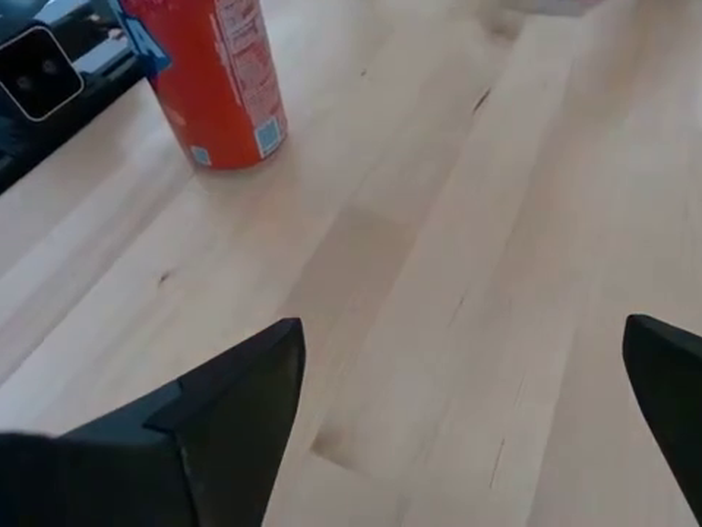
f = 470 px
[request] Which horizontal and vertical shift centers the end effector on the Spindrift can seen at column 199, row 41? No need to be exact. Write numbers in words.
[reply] left: eleven centimetres, up: eight centimetres
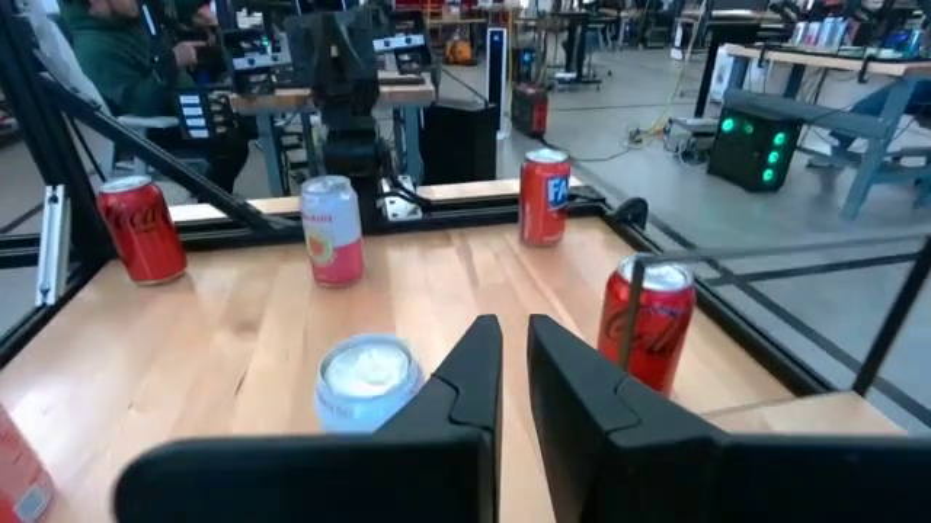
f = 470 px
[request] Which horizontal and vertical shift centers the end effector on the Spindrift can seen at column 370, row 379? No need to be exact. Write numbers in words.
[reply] left: six centimetres, down: nine centimetres
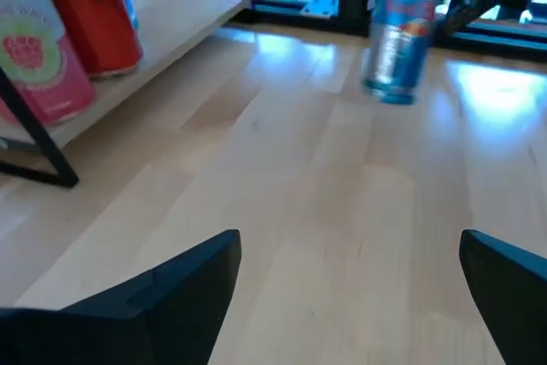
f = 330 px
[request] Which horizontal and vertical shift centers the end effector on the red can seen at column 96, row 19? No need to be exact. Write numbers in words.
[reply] left: nineteen centimetres, up: nine centimetres
